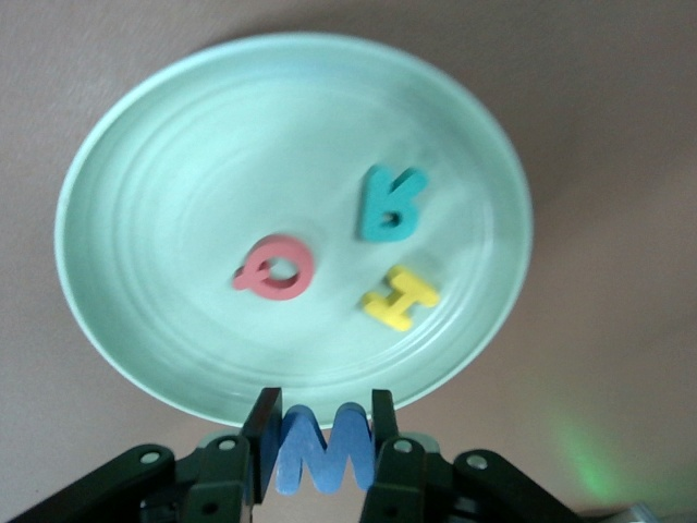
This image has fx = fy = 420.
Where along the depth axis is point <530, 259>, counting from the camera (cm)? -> 22.9 cm
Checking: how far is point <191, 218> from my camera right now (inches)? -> 7.3 in
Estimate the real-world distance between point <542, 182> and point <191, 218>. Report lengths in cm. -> 16.5 cm
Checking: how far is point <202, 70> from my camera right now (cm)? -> 14.3 cm
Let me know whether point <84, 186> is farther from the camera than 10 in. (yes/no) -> no
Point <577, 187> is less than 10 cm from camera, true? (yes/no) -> no
